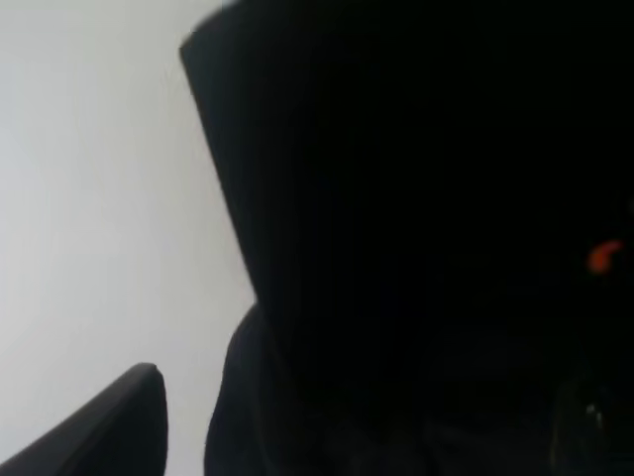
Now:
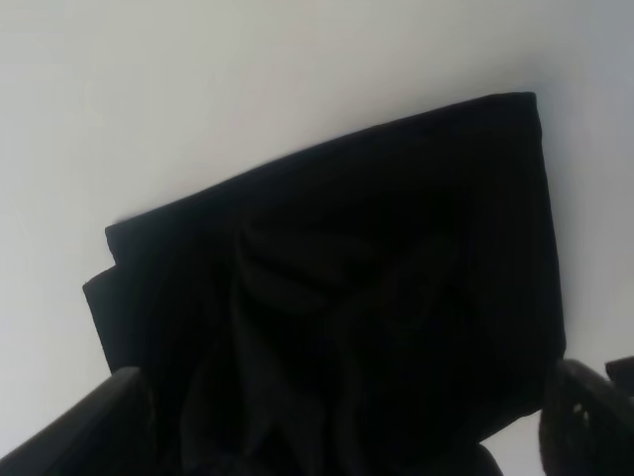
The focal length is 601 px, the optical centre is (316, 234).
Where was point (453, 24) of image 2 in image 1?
out of view
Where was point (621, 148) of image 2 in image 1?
out of view
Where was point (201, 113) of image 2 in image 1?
out of view
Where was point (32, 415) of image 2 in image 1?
[81, 281]
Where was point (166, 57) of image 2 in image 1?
out of view
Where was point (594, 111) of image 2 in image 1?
out of view
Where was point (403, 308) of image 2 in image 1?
out of view
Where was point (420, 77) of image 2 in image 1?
out of view
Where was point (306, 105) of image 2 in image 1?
out of view
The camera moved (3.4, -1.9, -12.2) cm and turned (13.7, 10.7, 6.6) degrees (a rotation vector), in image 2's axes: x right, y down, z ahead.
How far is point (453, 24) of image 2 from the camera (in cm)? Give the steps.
Match in image 1: out of view, so can't triangulate
Estimated depth ≈ 28.8 cm
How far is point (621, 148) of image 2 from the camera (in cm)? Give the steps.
Match in image 1: out of view, so can't triangulate
Estimated depth ≈ 32.3 cm
